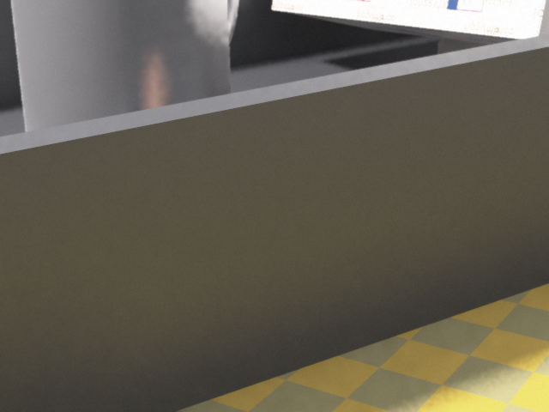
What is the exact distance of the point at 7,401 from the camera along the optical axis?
0.812ft

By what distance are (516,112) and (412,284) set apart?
57mm

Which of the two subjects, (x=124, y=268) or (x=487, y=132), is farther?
(x=487, y=132)

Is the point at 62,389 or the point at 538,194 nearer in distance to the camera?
the point at 62,389

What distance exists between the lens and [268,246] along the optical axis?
0.902 feet

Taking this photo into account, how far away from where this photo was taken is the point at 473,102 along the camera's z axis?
298 mm

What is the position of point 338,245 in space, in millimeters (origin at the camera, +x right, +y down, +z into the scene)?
(17, 10, 287)

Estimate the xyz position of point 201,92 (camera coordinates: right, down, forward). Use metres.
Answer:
(-0.029, -0.045, 0.438)

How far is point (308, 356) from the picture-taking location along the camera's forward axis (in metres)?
0.293

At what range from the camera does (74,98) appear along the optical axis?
426mm

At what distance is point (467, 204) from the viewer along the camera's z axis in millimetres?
309

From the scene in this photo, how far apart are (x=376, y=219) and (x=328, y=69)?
0.989 ft

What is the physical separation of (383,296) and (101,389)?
84mm

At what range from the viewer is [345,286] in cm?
29.3

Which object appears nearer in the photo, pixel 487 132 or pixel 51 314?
pixel 51 314

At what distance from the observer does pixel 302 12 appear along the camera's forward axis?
55.4 cm

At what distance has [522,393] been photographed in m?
0.279

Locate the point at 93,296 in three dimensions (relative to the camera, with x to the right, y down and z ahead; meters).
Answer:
(-0.041, 0.021, 0.252)

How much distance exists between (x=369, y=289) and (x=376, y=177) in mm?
32

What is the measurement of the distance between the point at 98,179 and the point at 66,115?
0.634ft
